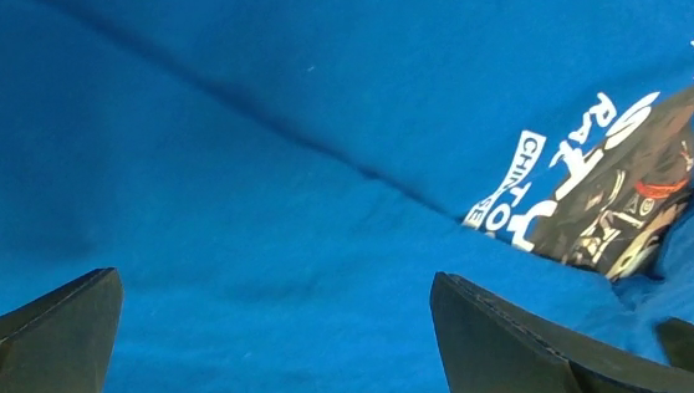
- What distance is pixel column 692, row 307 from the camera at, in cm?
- 44.4 cm
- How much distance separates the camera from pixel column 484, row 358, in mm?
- 112 mm
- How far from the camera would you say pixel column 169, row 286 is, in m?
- 0.178 m
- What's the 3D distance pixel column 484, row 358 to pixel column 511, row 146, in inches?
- 5.6 in
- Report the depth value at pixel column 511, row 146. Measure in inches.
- 9.3 in
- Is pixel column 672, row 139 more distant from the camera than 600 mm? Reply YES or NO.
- NO
